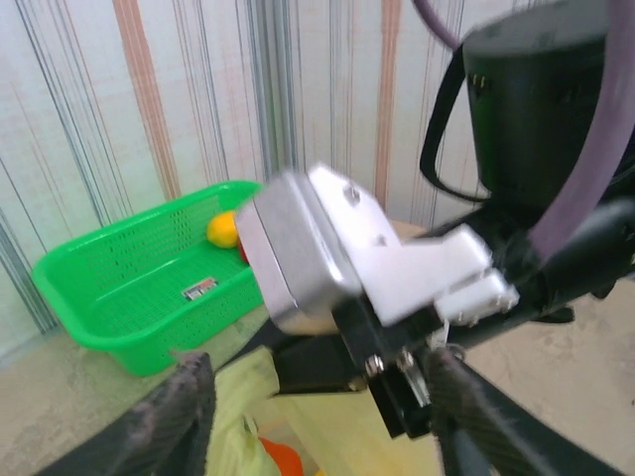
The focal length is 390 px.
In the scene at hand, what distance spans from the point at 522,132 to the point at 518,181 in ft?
0.071

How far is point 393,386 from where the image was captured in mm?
156

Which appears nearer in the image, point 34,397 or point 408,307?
point 408,307

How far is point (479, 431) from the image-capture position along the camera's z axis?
0.216 feet

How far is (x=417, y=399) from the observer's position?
5.74 inches

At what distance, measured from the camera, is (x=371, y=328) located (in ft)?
0.308

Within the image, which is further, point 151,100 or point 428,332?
point 151,100

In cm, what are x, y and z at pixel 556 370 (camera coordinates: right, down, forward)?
(29.0, 16.1, 45.7)

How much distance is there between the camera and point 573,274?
15.5 cm

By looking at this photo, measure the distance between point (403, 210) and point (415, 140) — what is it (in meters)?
0.153

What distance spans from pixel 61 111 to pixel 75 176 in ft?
0.295

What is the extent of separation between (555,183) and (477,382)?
9.8 centimetres

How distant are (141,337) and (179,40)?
499 mm

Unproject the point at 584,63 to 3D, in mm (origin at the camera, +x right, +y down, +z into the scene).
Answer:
(78, -49, 110)

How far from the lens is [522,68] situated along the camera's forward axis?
0.388 ft

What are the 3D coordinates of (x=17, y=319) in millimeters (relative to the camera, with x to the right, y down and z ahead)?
(-412, 117, 532)

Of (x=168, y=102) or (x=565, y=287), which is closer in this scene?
(x=565, y=287)

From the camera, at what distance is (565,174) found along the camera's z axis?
0.439 ft

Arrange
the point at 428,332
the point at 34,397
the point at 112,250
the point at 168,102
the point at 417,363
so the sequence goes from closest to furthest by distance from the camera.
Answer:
the point at 428,332 < the point at 417,363 < the point at 34,397 < the point at 112,250 < the point at 168,102

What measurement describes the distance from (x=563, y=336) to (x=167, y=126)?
0.681 m

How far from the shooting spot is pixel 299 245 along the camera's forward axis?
0.102m

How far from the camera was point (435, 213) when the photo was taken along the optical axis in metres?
0.788

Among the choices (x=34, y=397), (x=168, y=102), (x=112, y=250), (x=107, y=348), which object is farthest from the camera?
(x=168, y=102)
